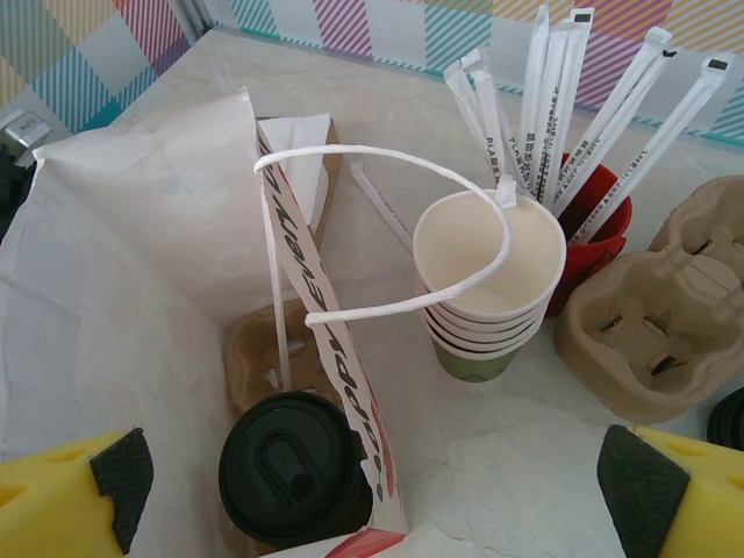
<question>Suppose a hand presses on the camera-view right side of the black lid seen at <730, 419> and shoves it sideways; will the black lid seen at <730, 419> go away from the gripper or toward the gripper?</question>
<answer>toward the gripper</answer>
<question>Dragging both straight at the camera, does the cardboard carrier seen at <262, 349> reach it after the takeout coffee seen at <291, 465>?</question>
<answer>yes</answer>
<question>Cropping slivers off the image's upper edge, which object is lost sooner, the cardboard carrier seen at <262, 349> or the takeout coffee seen at <291, 465>?</question>
<answer>the cardboard carrier</answer>
<question>Which would a tape measure from the camera show a smaller reading for, the takeout coffee seen at <291, 465> or the cardboard carrier seen at <262, 349>?</question>
<answer>the takeout coffee</answer>
<question>Would moving the black lid seen at <730, 419> rightward in the camera view bring it horizontally closer to the takeout coffee seen at <291, 465>?</question>
<answer>no</answer>
<question>Ranking the objects by how close they appear to the image's bottom edge, closest first, does the cardboard carrier seen at <262, 349> rank above the takeout coffee seen at <291, 465>?</question>
<answer>no</answer>
